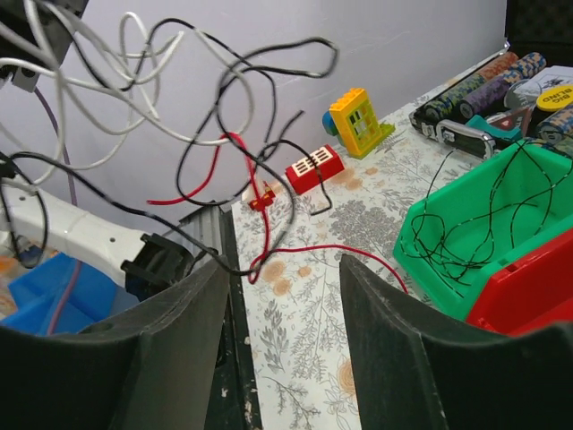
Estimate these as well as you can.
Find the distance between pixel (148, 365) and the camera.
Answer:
6.3 cm.
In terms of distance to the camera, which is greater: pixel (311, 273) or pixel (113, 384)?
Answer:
Pixel (311, 273).
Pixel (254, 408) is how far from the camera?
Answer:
39.4 cm.
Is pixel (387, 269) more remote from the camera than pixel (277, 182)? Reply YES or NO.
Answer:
NO.
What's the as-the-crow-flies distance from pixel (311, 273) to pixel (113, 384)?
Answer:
45.0 cm.
